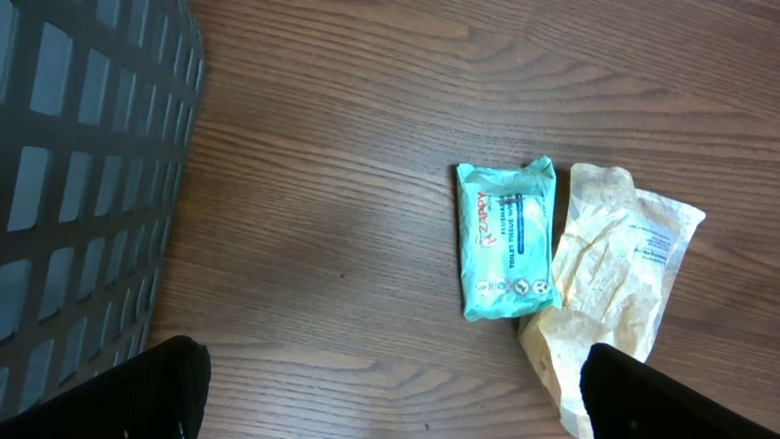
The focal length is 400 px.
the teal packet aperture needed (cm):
7.0
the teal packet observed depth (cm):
30.6
